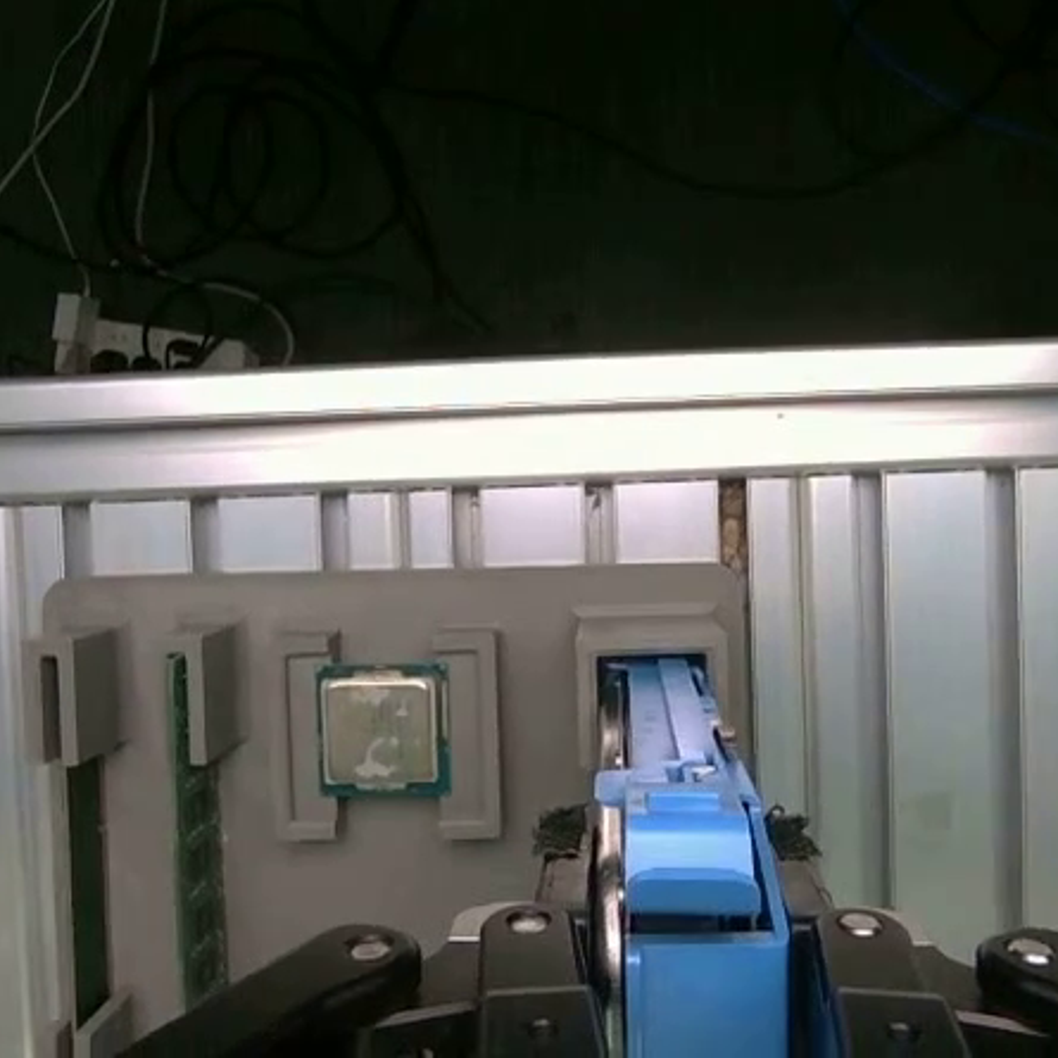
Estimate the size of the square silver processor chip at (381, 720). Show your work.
Physical size ~ 3.4 cm
Endpoints: (381, 669), (381, 790)
Apparent size = 790 - 669 = 121 px
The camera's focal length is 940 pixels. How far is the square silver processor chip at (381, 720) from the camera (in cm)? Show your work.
Distance = focal length * physical size / apparent size = 940 * 3.4 / 121 = 26.4 cm
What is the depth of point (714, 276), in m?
1.101
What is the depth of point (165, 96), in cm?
111.0
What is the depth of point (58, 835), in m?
0.270
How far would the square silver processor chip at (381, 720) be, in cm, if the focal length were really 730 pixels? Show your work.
Distance = focal length * physical size / apparent size = 730 * 3.4 / 121 = 20.5 cm
